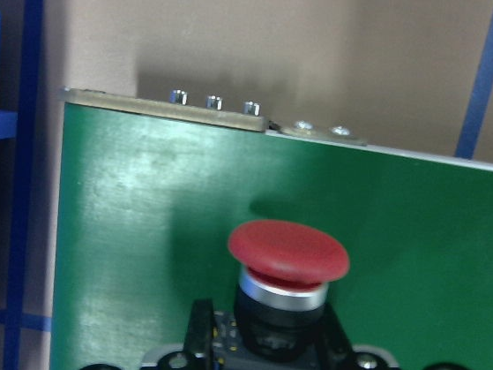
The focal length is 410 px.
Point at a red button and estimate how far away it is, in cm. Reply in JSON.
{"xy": [295, 253], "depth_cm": 13.5}
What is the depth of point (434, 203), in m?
0.159
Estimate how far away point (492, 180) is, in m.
0.157
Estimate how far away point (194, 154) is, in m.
0.157
